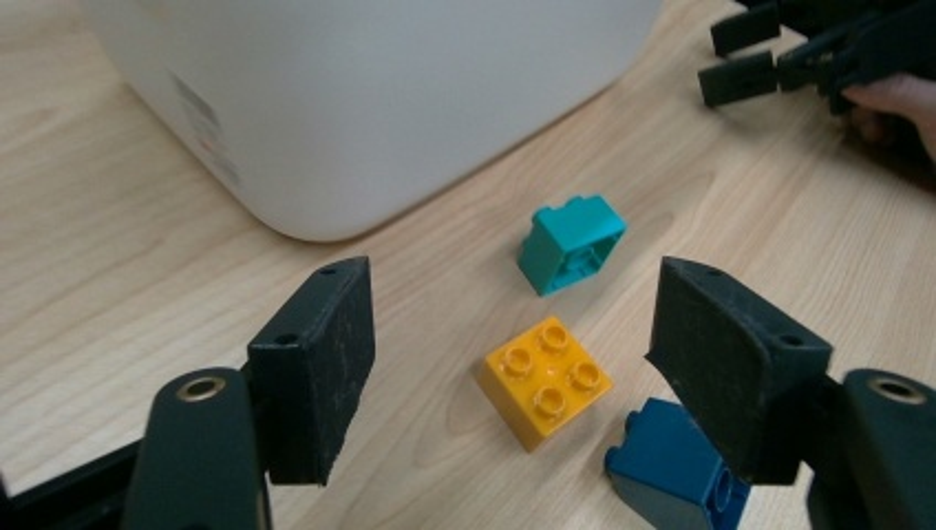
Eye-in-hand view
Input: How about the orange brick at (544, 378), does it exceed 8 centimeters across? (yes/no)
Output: no
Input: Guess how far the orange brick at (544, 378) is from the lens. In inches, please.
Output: 6.1 inches
